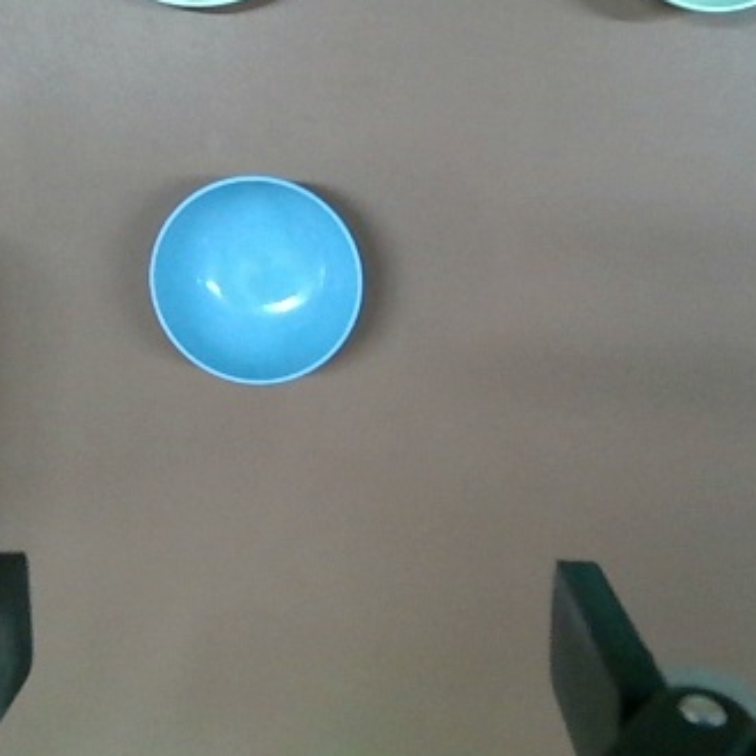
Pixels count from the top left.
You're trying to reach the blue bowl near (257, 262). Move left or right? Left!
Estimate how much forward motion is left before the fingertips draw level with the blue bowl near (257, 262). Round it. Looks like 17 inches.
